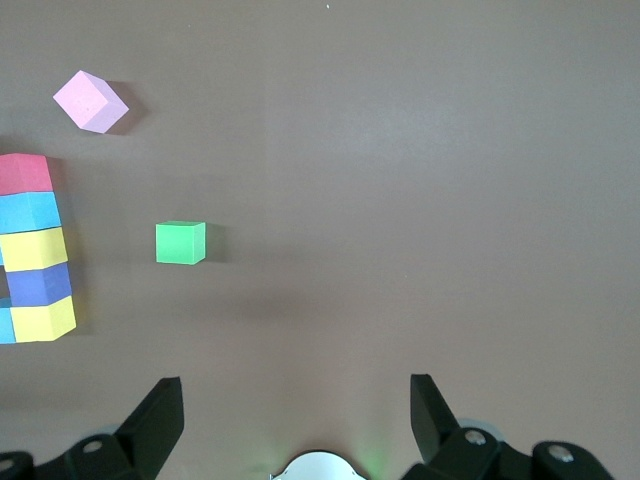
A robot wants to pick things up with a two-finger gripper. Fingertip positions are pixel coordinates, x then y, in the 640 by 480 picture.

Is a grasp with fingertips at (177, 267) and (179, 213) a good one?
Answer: Yes

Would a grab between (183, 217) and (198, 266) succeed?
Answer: Yes

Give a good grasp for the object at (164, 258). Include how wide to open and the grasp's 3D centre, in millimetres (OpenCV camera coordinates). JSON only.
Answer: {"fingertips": [[163, 220], [195, 266]], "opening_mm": 90, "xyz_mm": [-233, 3, 631]}

